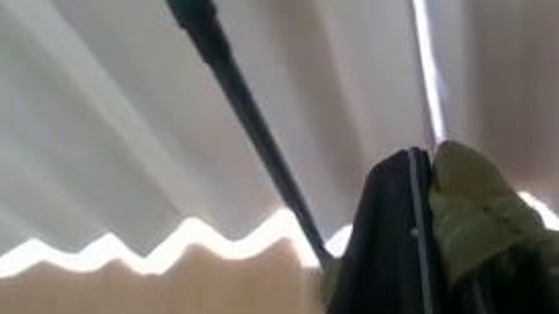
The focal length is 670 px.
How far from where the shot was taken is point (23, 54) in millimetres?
950

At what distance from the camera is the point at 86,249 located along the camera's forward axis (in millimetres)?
1486

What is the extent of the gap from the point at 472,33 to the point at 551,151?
1.005 feet

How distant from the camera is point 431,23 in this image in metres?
0.77

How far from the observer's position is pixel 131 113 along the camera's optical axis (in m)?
0.99

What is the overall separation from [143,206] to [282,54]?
551mm

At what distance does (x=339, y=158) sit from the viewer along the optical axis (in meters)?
1.09

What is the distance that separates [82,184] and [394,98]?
0.61 m

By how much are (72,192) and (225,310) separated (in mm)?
358

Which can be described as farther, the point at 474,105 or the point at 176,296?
the point at 176,296

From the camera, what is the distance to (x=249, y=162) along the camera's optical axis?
113.2cm

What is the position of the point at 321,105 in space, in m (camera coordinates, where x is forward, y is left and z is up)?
(0.971, -0.062, 0.075)

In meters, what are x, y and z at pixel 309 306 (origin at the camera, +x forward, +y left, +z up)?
(1.266, -0.058, -0.286)

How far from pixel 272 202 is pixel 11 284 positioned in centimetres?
64.7

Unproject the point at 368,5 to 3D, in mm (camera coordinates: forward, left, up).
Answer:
(778, -104, 176)

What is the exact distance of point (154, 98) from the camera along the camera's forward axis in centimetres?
96.8

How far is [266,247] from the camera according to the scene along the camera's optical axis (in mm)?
1363

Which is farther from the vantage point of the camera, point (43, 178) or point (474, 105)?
point (43, 178)

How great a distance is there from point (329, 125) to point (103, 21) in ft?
1.15

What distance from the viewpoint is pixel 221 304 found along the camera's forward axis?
1.33 meters
